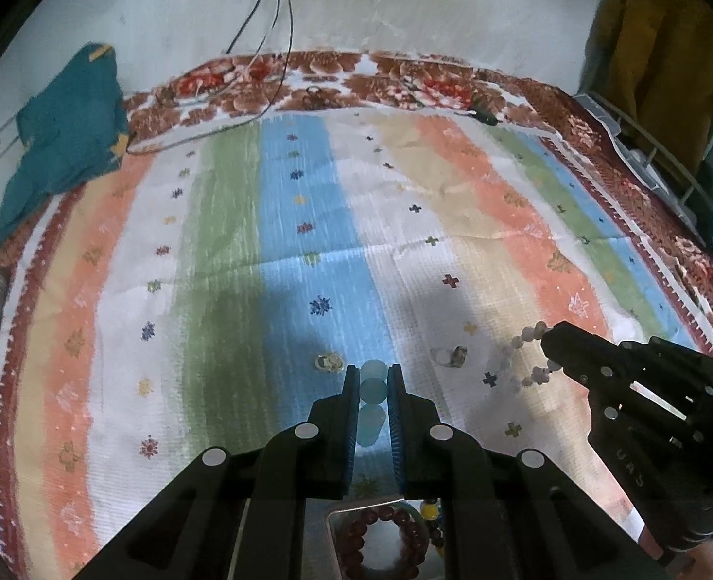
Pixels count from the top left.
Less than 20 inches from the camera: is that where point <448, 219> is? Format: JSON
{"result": true}
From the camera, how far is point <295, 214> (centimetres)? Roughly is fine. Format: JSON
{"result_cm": 36}
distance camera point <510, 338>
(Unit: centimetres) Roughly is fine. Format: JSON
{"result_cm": 28}
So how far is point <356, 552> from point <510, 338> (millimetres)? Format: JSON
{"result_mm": 251}
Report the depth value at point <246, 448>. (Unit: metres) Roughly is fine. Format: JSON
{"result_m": 0.20}
